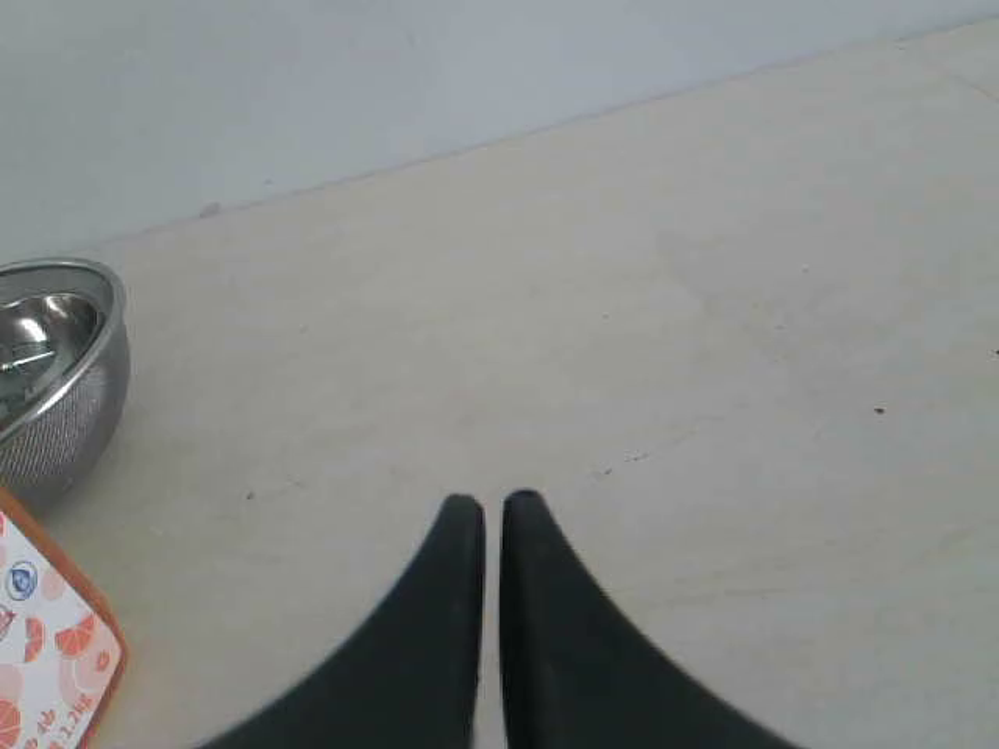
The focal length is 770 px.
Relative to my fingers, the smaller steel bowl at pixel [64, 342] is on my left.
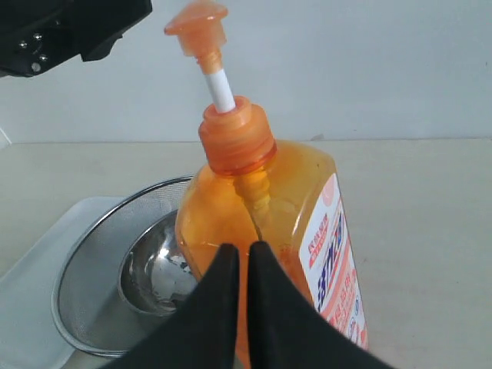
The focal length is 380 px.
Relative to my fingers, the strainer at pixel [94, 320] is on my left.
